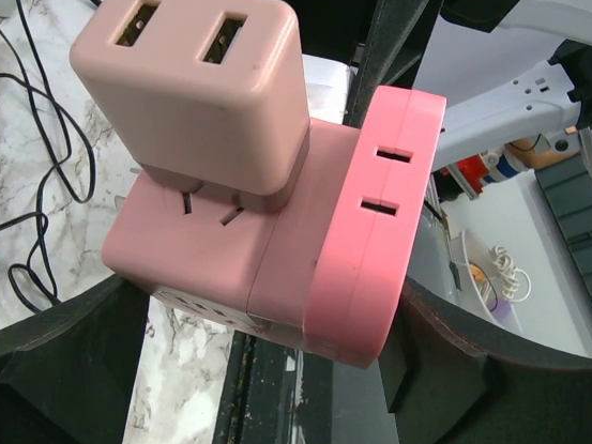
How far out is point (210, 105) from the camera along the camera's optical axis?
7.6 centimetres

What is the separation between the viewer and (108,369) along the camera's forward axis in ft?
0.36

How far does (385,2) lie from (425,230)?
2.902ft

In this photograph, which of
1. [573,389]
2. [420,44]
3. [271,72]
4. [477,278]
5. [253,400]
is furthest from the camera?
[477,278]

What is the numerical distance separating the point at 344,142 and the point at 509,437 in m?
0.08

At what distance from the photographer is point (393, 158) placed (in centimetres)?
10.1

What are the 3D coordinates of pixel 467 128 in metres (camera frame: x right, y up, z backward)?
(0.182, 0.099, -0.449)

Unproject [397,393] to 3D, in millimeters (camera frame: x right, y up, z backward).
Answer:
(29, -49, -120)

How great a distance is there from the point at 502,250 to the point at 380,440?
981mm

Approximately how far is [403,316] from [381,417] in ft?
1.61

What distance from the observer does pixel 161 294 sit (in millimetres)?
126

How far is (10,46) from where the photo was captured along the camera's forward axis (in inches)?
13.33

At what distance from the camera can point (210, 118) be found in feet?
0.26

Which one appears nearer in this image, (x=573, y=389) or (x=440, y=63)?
(x=573, y=389)

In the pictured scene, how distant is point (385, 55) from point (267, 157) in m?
0.09

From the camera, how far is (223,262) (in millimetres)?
104

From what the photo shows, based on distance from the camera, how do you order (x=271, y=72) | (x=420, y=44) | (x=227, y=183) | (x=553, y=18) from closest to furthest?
(x=271, y=72)
(x=227, y=183)
(x=420, y=44)
(x=553, y=18)

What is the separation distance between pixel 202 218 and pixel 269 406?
1.139ft

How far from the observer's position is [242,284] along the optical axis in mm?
102

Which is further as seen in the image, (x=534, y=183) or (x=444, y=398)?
(x=534, y=183)

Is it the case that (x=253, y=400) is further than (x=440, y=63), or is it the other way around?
(x=440, y=63)

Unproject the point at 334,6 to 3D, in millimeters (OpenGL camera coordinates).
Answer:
(17, 98, -190)

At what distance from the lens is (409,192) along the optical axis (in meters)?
0.10
